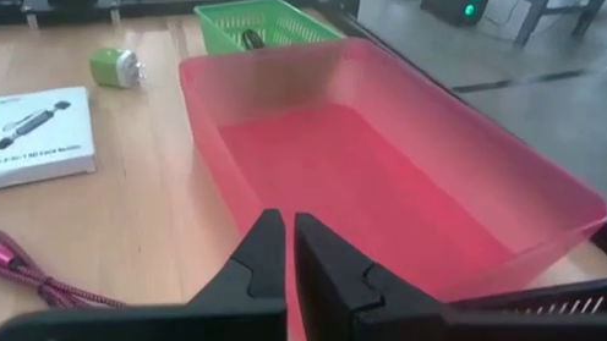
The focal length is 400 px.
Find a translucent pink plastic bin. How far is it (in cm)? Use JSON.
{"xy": [334, 139], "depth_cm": 36.5}
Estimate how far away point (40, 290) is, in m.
0.222
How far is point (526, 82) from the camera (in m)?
2.377
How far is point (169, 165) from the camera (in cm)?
32.7
